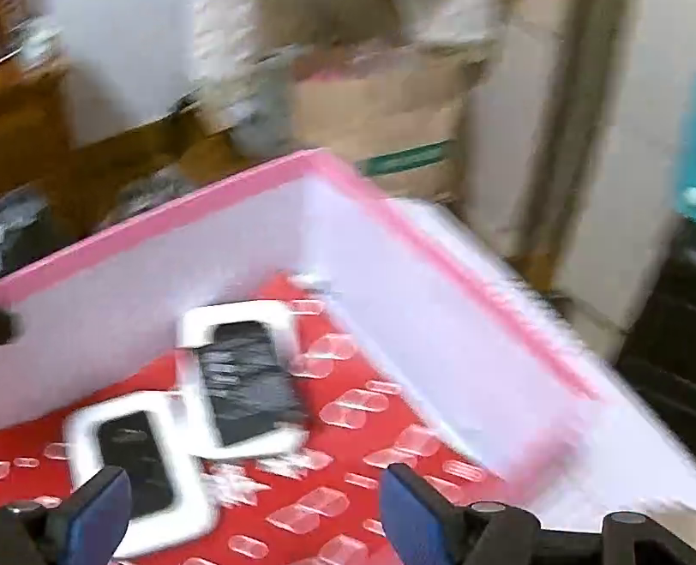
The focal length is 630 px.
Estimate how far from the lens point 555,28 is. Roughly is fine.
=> 110 centimetres or so.
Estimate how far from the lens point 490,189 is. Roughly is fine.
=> 142 centimetres or so.
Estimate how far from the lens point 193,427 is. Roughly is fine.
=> 33 centimetres or so.
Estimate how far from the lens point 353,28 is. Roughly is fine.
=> 140 centimetres or so.
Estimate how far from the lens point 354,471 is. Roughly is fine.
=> 33 centimetres or so.
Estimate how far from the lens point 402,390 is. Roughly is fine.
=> 37 centimetres or so.
